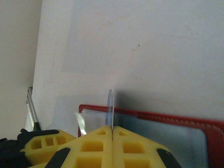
1. Depth to the blue card at (110, 105), please.
(A) 3.8 cm (B) 7.2 cm (C) 13.5 cm (D) 2.0 cm
C
2. Please tell me the depth of the point at (107, 162) as seen from the camera.
(A) 2.9 cm (B) 5.5 cm
B
3. The point at (95, 20) vs the point at (184, 147): is the first one nearer the camera?
(A) Yes (B) No
B
4. please estimate depth for the point at (151, 113)
(A) 5.5 cm (B) 10.6 cm (C) 2.9 cm
B
5. Does the gap between the lens and the point at (105, 17) exceed 7.8 cm?
(A) No (B) Yes
B
